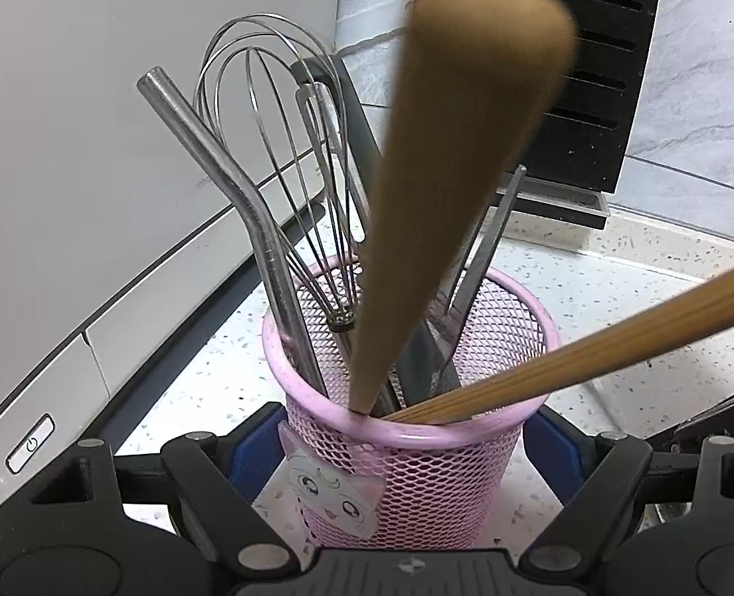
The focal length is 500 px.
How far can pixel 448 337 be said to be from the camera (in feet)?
0.470

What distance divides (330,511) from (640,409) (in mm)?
199

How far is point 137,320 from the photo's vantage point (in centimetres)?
21.9

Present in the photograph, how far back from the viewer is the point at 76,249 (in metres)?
0.170

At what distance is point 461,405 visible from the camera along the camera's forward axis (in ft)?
0.290

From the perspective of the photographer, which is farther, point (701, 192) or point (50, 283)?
point (701, 192)

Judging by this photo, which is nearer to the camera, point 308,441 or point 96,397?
point 308,441

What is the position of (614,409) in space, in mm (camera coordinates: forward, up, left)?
(243, -62, -135)

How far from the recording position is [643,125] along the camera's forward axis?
32.5 cm

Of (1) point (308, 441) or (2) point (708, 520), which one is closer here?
(2) point (708, 520)

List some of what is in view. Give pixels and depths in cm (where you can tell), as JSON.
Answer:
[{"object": "sticker", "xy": [329, 493], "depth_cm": 12.0}, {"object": "pink mesh cup", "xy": [409, 470]}, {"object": "small button", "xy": [30, 443], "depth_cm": 15.9}, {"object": "big white machine", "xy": [77, 118], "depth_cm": 15.1}]

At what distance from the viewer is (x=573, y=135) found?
0.990ft

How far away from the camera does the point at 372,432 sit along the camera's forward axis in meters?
0.098

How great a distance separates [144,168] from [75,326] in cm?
7.4

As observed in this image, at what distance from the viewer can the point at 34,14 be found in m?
0.113

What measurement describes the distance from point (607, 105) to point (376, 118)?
192mm

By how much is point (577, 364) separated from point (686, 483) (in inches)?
1.79

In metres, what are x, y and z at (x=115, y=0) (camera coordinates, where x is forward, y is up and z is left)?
(0.145, 0.111, 0.098)
